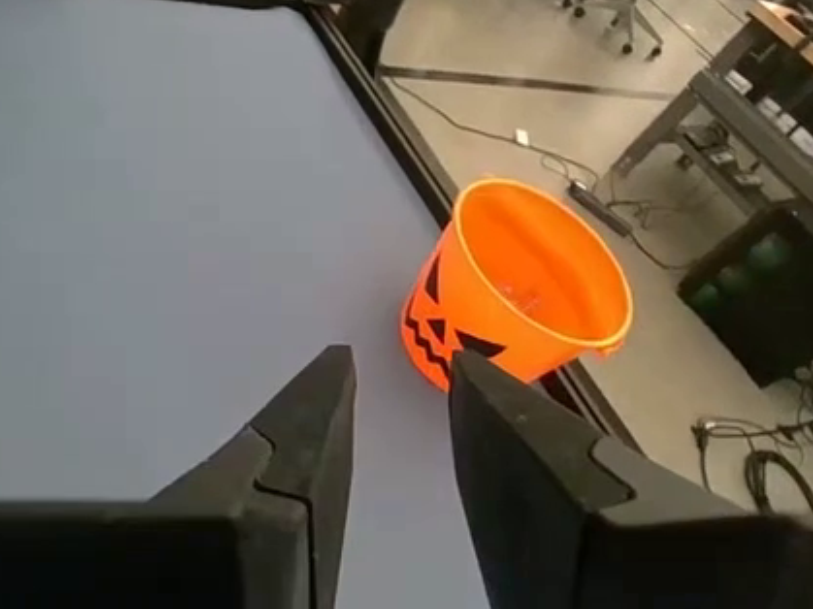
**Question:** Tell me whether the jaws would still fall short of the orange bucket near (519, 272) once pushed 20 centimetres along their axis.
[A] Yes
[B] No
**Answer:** A

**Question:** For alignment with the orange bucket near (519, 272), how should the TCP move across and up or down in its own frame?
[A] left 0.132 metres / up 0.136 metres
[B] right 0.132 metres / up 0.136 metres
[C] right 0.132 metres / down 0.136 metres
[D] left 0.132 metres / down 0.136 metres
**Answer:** C

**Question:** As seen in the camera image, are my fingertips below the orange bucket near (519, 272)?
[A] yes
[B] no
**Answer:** A

